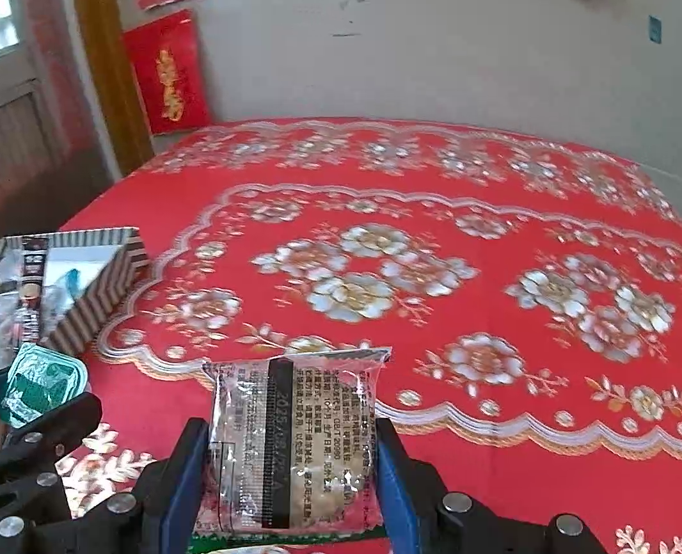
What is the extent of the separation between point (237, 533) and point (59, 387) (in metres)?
0.116

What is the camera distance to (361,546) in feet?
0.489

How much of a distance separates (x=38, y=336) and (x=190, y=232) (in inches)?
7.27

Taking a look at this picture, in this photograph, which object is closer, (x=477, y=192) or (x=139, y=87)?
(x=477, y=192)

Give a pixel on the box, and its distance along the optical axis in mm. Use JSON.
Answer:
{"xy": [95, 288], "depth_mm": 259}

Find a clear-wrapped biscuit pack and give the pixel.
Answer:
(293, 448)

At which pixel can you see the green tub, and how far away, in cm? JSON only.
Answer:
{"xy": [40, 380], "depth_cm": 13.9}

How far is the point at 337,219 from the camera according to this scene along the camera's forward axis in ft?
1.237

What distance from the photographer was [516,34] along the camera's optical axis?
0.522 meters

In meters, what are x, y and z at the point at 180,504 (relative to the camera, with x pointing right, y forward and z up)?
(-0.034, 0.069, -0.048)

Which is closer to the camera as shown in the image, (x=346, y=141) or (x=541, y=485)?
(x=541, y=485)

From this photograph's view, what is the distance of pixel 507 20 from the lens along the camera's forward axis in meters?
0.512

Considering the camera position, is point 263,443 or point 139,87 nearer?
point 263,443

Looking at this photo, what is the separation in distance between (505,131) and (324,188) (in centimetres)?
39.4

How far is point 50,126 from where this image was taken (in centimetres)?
55.9

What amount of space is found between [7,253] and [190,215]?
24.0cm

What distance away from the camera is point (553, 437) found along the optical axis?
0.614 ft

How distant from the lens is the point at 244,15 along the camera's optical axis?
23.42 inches

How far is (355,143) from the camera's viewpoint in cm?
55.6

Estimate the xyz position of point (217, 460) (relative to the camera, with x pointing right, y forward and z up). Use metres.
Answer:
(-0.033, 0.096, -0.050)
